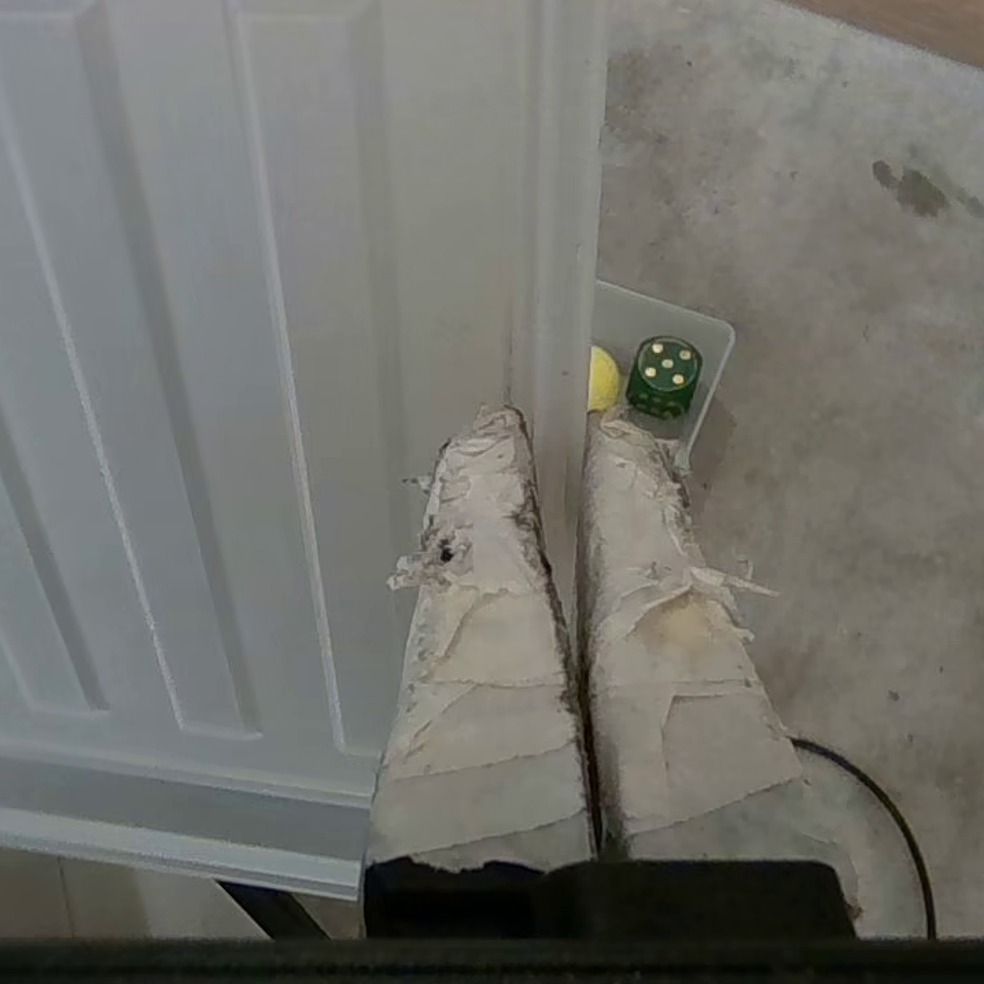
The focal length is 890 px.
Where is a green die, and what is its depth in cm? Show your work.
Location: (666, 364)
Endpoints: (632, 368), (696, 385)
Size in the image = sqrt((696 - 632)^2 + (385 - 368)^2) = 66 px
Real size ≈ 5.0 cm
Distance from the camera = focal length * real size / size in the image = 890 * 5.0 / 66 = 67.4 cm
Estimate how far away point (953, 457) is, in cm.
69.3
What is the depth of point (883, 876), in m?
0.602
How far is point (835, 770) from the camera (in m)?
0.627
